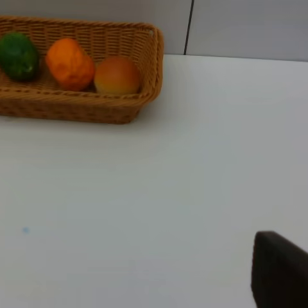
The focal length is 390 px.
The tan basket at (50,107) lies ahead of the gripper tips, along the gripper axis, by 37.1 cm.
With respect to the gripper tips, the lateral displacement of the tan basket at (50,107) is 7.3 cm left.
